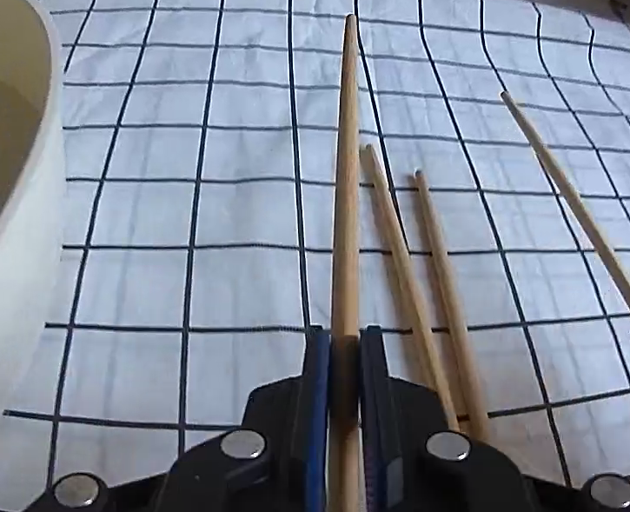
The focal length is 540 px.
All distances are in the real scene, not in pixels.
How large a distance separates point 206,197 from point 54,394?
0.112m

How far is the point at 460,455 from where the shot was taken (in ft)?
0.251

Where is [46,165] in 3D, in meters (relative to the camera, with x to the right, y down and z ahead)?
(-0.083, -0.026, 0.148)

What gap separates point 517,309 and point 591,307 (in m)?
0.041

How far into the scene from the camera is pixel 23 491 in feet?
0.505

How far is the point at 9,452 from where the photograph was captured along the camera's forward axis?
16.1cm

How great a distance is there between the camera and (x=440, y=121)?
0.296 metres

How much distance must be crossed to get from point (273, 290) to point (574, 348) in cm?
13.4

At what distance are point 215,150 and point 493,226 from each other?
14.3cm

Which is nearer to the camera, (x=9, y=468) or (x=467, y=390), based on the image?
(x=9, y=468)

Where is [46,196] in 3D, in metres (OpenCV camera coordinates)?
(-0.086, -0.017, 0.153)

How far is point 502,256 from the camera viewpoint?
0.241 metres

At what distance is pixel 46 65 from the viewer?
0.563 feet

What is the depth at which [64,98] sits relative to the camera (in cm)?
27.3

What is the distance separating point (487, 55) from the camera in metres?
0.348

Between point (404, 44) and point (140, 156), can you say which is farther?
point (404, 44)

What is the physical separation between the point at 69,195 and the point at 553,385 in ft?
0.764

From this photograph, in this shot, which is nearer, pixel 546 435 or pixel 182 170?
pixel 546 435

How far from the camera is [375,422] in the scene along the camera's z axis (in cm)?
8.9

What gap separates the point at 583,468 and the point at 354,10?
1.040 feet

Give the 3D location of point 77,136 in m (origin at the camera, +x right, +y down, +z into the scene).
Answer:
(-0.126, -0.060, 0.257)

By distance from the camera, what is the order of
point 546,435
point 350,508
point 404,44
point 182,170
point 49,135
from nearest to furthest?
point 350,508
point 49,135
point 546,435
point 182,170
point 404,44

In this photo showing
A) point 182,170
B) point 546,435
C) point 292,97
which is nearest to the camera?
point 546,435
